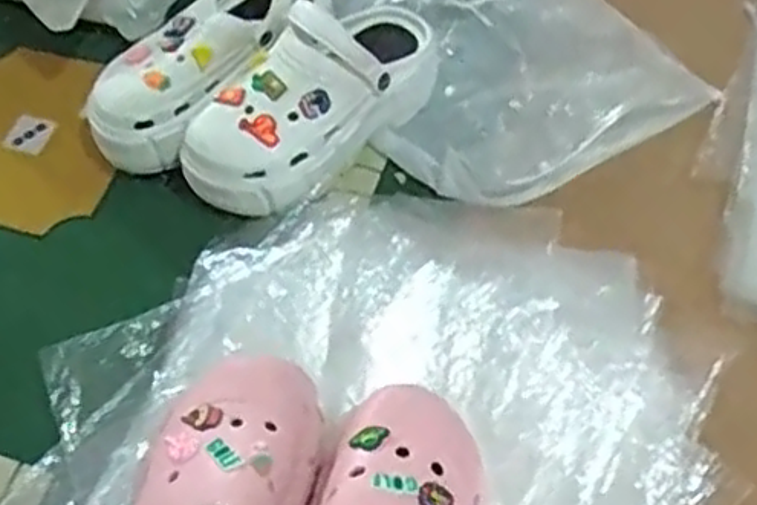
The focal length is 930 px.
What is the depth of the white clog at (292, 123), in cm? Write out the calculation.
Endpoints: (400, 7), (218, 210)
Real size ≈ 24.1 cm
Size in pixels = √((400 - 218)² + (210 - 7)²) = 273 px
Distance from the camera = focal length × real size / size in pixels = 930 × 24.1 / 273 = 82.1 cm
